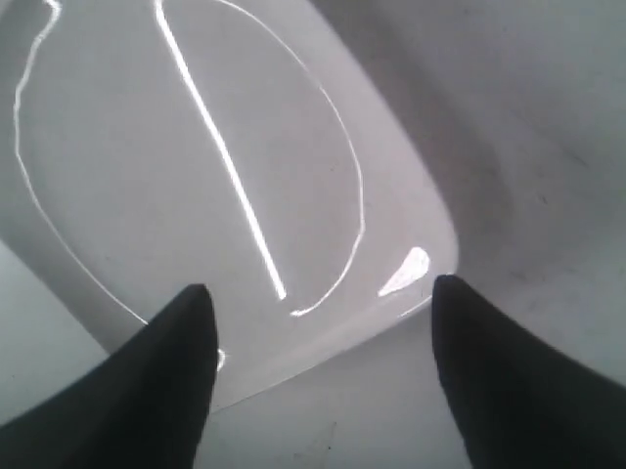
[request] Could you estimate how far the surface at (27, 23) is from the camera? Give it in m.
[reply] Depth: 0.261 m.
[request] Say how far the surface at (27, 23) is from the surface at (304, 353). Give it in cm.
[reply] Best guess: 23.6 cm.
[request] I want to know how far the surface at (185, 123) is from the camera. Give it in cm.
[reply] That's 25.6 cm.
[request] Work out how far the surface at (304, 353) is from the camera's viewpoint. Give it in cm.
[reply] That's 27.9 cm.
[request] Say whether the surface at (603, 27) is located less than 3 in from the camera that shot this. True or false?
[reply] False
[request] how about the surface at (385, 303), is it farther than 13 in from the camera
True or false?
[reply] False
